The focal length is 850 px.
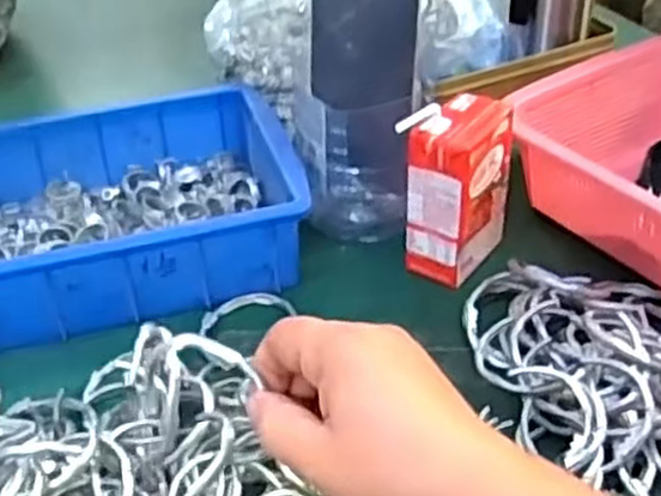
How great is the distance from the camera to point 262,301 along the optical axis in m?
0.552

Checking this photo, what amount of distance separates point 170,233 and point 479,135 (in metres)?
0.197

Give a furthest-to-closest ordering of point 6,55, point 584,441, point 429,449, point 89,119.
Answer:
point 6,55 → point 89,119 → point 584,441 → point 429,449

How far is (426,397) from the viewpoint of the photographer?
0.313 meters

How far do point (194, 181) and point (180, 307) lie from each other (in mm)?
124

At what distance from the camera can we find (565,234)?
23.99 inches

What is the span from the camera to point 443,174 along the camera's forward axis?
0.519 metres

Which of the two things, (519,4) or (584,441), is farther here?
(519,4)

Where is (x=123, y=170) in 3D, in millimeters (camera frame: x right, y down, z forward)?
(-160, -60, 653)

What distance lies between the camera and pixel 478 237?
0.572 metres

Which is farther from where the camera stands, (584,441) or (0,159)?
(0,159)

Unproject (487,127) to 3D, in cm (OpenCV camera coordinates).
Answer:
(9.6, -7.4, 52.7)

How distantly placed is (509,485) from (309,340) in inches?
3.56

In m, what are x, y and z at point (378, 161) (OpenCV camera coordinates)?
(0.034, -0.061, 0.606)

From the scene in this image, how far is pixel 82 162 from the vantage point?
0.638 meters

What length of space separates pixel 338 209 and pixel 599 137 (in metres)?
0.218

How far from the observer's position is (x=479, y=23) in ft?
2.540

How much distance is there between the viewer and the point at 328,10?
57.1cm

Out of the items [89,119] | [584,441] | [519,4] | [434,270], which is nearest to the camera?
[584,441]

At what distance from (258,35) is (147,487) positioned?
0.387 m

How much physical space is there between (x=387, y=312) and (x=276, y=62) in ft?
0.725

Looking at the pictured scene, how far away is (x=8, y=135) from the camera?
0.600 m

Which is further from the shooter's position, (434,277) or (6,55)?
(6,55)
